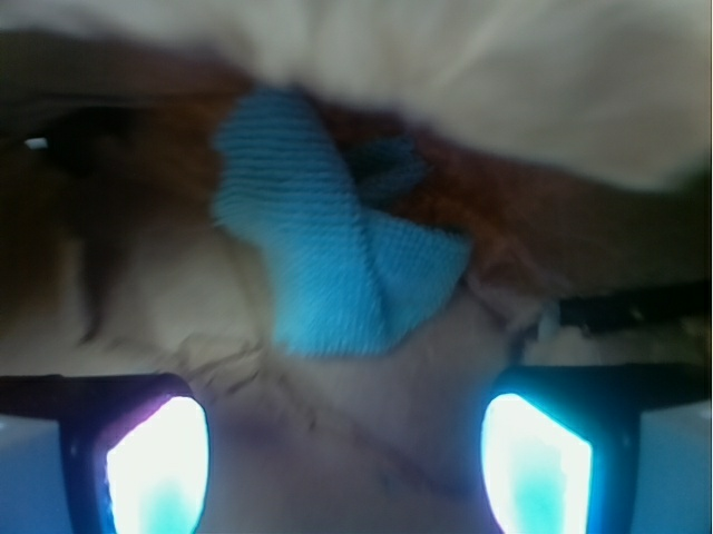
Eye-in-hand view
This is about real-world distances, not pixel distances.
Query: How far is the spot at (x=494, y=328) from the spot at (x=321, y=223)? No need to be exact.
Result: My estimate is 6cm.
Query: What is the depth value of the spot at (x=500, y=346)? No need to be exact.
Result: The spot at (x=500, y=346) sits about 10cm away.
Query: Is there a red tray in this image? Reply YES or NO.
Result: NO.
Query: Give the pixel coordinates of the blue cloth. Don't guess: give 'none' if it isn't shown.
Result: (x=329, y=249)
